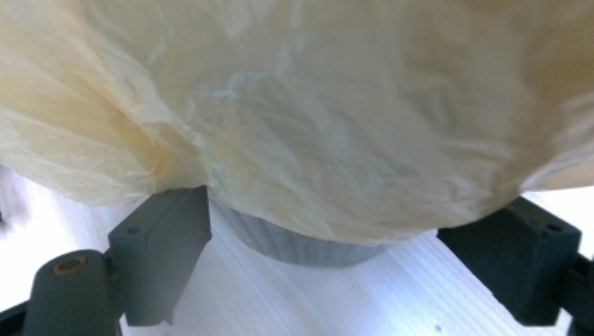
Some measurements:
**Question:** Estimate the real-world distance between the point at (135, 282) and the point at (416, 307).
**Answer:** 173 mm.

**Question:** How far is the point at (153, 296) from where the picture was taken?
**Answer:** 67 mm.

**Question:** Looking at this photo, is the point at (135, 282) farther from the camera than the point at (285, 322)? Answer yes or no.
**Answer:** No.

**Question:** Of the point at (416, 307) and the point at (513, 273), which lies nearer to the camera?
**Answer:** The point at (513, 273).

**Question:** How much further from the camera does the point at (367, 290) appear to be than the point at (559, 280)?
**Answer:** 126 mm.

